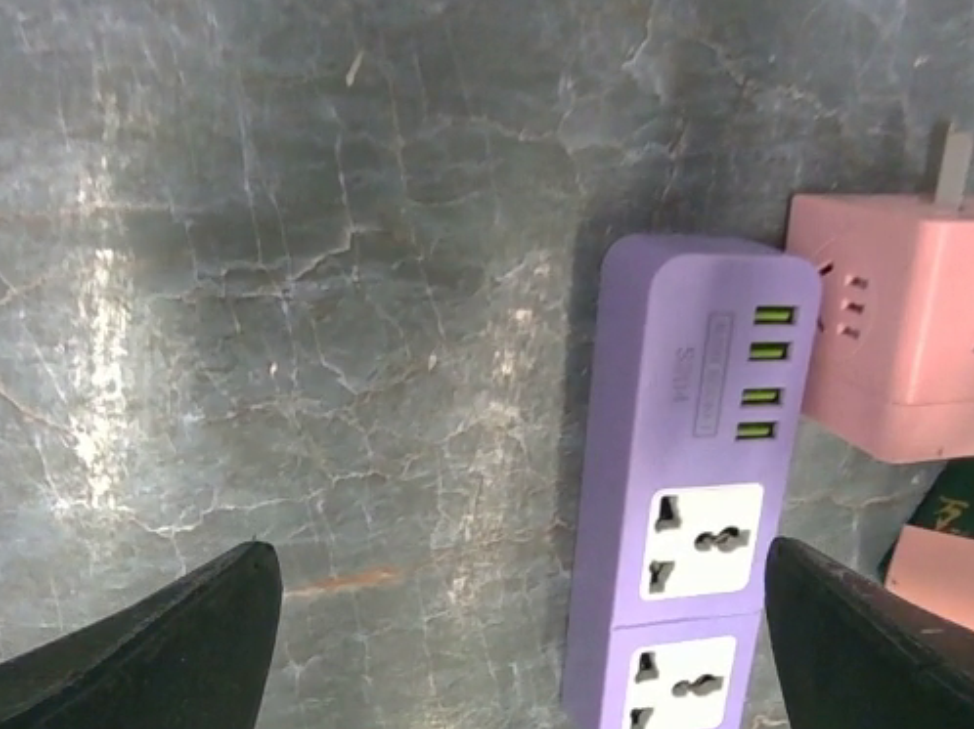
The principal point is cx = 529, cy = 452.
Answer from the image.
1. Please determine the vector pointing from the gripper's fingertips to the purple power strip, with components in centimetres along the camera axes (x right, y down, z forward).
(4.6, -5.5, 5.7)
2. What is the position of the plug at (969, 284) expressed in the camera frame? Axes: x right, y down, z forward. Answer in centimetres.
(10.0, -3.8, 19.2)
